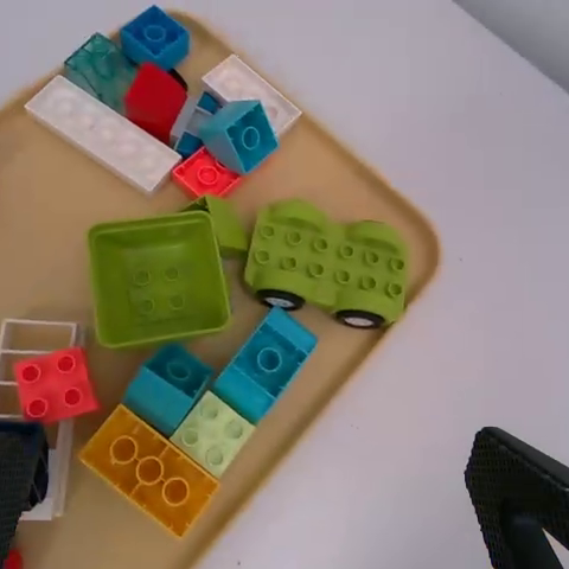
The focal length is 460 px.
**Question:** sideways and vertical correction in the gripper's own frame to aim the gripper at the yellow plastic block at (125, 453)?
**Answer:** 2.4 in left, 3.9 in down

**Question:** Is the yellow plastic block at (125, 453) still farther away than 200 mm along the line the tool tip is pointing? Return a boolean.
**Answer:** false

